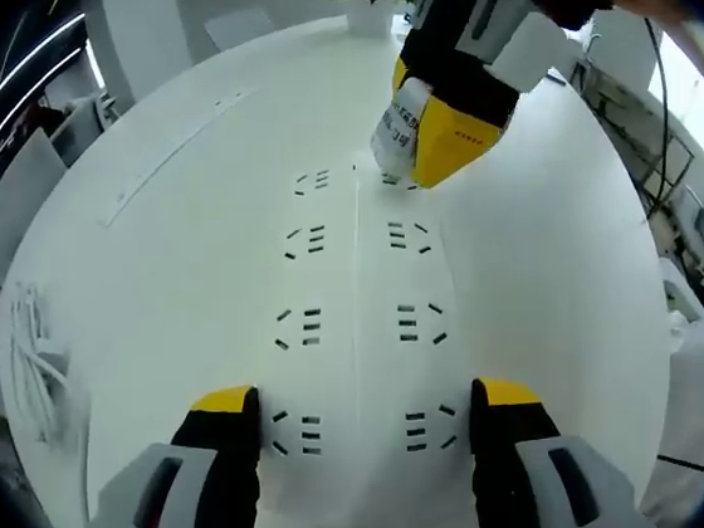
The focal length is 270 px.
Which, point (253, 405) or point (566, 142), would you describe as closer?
point (253, 405)

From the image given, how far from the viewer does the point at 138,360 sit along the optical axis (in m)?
0.126

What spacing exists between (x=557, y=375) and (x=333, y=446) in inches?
4.98

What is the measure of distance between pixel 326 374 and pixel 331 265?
4.9 cm

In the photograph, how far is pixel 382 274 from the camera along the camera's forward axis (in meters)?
0.121

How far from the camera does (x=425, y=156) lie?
103 millimetres

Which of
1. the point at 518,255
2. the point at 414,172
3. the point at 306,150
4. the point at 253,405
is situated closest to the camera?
the point at 253,405

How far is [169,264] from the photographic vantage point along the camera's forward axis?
6.45 inches

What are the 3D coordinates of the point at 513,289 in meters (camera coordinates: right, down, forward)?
(0.097, 0.016, 0.138)

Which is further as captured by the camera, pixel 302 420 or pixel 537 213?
pixel 537 213

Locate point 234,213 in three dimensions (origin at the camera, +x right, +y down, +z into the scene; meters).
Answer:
(-0.088, -0.038, 0.184)

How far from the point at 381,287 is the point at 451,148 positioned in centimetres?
6.7

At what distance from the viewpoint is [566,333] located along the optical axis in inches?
4.71

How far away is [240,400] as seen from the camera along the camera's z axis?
85 mm

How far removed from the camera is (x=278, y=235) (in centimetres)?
16.9

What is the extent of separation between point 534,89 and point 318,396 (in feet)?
1.856

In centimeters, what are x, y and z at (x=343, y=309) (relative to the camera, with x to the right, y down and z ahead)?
(-0.4, 2.0, 11.3)

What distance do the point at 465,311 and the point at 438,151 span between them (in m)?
0.085

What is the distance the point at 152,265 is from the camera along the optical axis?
0.165 meters

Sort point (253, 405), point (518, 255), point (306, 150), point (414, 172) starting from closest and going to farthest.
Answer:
point (253, 405) < point (414, 172) < point (518, 255) < point (306, 150)

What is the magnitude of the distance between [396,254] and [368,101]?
23.0 cm

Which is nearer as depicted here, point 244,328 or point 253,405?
point 253,405

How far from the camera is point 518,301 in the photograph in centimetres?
13.4
